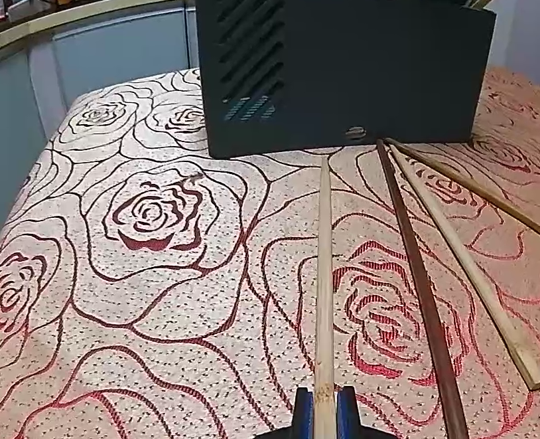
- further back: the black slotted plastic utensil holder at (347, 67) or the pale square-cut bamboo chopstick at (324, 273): black slotted plastic utensil holder
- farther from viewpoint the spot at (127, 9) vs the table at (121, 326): spot at (127, 9)
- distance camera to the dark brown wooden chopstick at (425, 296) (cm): 16.4
